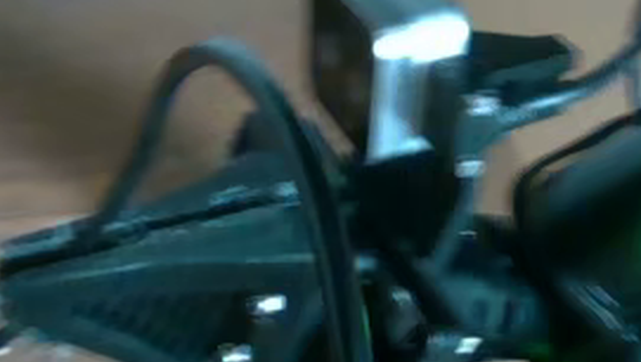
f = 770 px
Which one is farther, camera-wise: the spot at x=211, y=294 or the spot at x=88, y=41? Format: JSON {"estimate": "spot at x=88, y=41"}
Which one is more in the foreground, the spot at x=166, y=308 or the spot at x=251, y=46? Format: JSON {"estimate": "spot at x=166, y=308"}
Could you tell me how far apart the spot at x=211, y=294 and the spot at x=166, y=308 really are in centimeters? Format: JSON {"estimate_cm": 1.2}
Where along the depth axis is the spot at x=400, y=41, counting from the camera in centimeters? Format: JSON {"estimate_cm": 18.0}
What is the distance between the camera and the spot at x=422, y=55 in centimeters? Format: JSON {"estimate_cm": 18.3}
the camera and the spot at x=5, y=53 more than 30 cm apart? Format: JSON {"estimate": true}
